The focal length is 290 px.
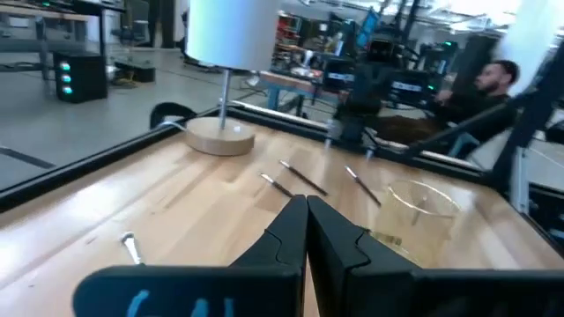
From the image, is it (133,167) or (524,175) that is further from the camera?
(524,175)

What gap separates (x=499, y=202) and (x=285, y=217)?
715mm

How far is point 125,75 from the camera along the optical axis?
3.99 metres

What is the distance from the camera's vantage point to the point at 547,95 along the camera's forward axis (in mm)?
589

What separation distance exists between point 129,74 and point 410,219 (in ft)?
14.97

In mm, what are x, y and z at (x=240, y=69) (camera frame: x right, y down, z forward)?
(-75, -158, 492)

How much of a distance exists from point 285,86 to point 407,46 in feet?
4.10

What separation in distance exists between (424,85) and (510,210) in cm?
32.5

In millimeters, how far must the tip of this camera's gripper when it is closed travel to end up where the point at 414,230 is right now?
243

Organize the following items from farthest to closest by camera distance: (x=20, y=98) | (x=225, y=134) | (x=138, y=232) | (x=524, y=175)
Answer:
1. (x=20, y=98)
2. (x=524, y=175)
3. (x=225, y=134)
4. (x=138, y=232)

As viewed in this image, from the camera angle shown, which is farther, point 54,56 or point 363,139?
point 54,56

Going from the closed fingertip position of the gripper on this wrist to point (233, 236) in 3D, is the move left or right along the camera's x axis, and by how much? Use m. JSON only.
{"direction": "left", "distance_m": 0.072}

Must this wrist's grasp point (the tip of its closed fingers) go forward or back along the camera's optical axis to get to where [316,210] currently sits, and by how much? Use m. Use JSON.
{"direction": "back", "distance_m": 0.019}

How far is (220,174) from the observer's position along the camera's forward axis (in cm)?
48.7

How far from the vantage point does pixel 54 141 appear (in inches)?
85.95

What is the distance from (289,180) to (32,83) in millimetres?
4052

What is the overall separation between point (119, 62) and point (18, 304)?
450.1cm

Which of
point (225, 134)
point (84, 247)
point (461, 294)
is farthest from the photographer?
point (225, 134)

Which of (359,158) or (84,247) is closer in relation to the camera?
(84,247)

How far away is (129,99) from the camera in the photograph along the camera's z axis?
11.286 feet

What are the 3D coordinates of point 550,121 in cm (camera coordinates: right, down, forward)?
(56.9, -8.5, 60.3)

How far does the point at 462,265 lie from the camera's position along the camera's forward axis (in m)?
0.39

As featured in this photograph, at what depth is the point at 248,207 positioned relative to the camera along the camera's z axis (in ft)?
1.36

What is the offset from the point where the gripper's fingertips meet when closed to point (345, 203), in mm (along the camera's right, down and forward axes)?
(93, 53, 371)

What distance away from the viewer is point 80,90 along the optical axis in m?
3.02

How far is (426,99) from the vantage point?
539 millimetres

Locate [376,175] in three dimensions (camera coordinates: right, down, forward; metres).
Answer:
(0.201, 0.032, 0.618)
